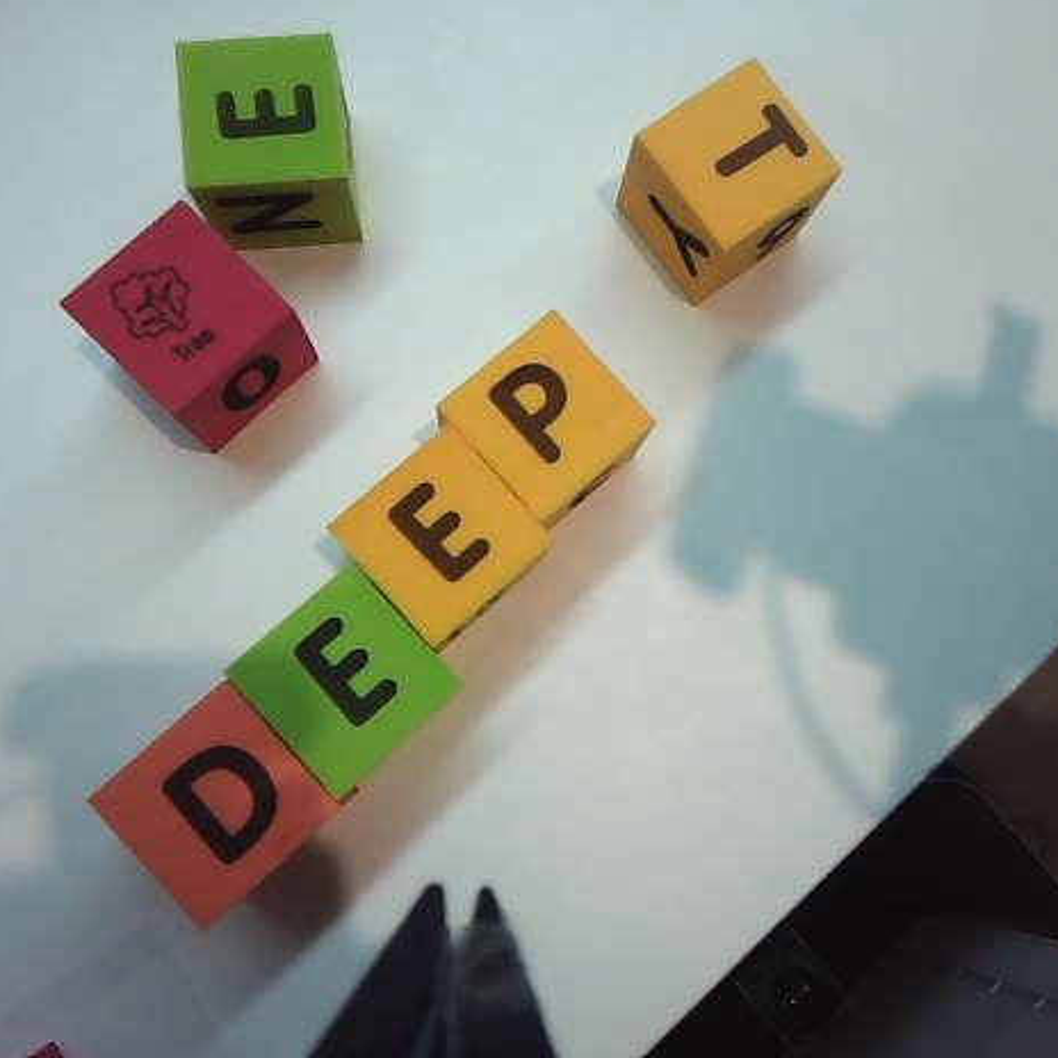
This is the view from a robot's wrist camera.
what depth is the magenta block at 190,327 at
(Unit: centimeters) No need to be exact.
32
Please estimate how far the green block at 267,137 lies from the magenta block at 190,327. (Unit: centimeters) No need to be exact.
7
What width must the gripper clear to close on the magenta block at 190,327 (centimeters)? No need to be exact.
7
